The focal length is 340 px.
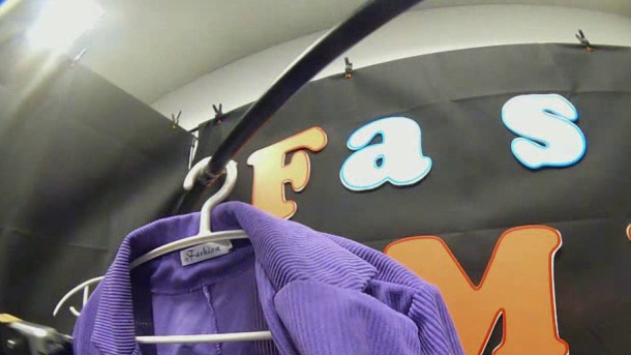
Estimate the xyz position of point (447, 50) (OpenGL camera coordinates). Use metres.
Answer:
(0.435, 0.556, -1.070)

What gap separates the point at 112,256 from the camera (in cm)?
90.4

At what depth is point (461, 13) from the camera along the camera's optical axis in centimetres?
186.5

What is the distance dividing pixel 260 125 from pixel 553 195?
64.2cm

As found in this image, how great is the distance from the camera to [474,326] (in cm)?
53.7

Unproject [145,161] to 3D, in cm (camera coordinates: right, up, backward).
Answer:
(-65.6, 10.8, -117.2)

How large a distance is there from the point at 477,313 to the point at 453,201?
0.937 ft

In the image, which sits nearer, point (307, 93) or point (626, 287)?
point (626, 287)

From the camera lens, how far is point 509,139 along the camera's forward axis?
71.1cm

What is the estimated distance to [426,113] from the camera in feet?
2.872

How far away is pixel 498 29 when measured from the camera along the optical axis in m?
1.653

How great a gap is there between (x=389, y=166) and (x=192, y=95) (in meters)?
2.391

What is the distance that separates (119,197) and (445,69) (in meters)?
1.150

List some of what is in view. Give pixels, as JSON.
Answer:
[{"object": "white hanger", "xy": [198, 239]}]

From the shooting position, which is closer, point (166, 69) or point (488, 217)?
point (488, 217)

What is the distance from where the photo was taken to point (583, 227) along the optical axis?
51.8cm

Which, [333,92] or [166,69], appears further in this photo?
[166,69]

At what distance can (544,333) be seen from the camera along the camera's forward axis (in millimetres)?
457
